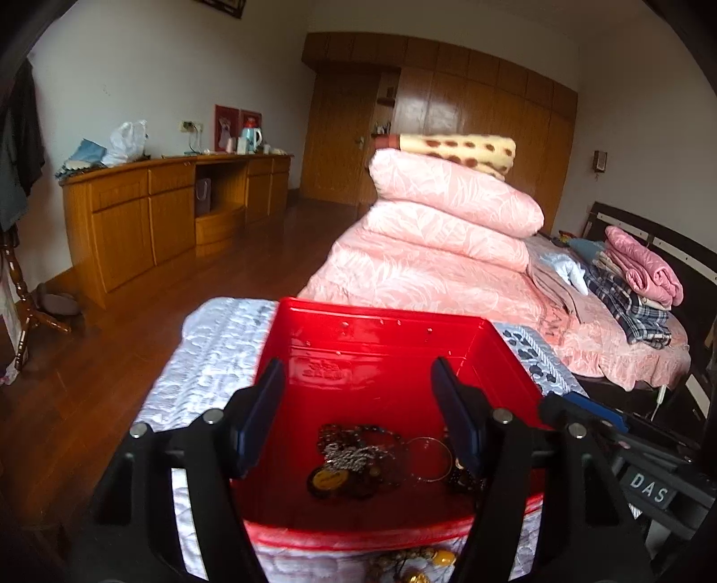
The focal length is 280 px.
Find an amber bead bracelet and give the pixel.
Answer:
(412, 563)

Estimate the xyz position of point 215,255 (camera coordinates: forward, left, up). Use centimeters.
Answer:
(170.5, 99.8, 27.2)

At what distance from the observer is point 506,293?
2.514ft

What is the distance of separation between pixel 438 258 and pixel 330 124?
3.54 meters

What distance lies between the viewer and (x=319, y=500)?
0.16m

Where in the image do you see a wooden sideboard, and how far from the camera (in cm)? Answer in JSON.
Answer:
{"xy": [148, 215], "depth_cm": 111.8}

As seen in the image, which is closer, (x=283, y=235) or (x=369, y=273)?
(x=369, y=273)

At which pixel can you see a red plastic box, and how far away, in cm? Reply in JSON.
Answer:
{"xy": [381, 316], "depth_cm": 30.4}

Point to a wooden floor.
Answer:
(112, 381)

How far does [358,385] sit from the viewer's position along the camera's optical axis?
0.915 feet

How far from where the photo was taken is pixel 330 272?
808mm

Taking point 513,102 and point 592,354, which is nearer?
point 592,354

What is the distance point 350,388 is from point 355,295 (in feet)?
1.74

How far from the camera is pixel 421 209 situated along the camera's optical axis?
0.90 meters

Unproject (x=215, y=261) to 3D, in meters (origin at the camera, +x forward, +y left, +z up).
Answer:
(1.628, 0.950, 0.218)

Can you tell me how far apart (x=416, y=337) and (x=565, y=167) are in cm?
380.9

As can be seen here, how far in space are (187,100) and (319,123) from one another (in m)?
2.40

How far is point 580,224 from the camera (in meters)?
2.24

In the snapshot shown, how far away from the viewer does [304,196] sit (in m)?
3.99

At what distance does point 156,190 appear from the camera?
111.8 centimetres
